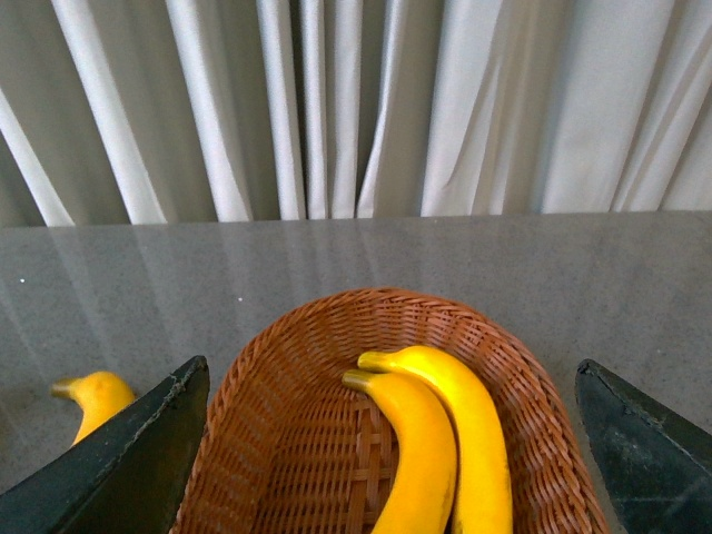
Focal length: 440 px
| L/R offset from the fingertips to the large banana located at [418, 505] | 2.7 centimeters to the right |
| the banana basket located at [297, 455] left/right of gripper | left |
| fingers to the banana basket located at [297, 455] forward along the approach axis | 14.1 centimeters |
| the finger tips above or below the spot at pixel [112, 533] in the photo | above |
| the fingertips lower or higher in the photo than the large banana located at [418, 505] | higher |
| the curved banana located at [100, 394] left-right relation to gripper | left |
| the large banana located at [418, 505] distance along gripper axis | 7.3 centimeters |
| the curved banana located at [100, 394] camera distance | 35.5 centimeters |
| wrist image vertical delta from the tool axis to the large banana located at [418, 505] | 16.7 centimeters down |
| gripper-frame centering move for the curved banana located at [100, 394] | 21.5 centimeters to the left / 19.4 centimeters down |
